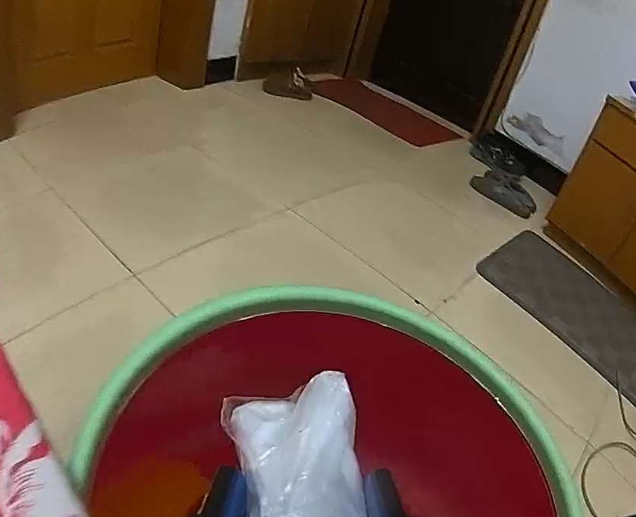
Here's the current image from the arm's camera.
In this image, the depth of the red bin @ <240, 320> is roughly 0.24 m.
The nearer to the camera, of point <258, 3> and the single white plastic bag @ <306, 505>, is the single white plastic bag @ <306, 505>.
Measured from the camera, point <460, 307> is 1.18 m away.
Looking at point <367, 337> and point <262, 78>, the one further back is point <262, 78>.
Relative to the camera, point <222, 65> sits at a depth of 2.09 m.
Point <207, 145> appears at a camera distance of 1.59 m.
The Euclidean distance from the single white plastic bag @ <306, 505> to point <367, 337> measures 0.17 m.
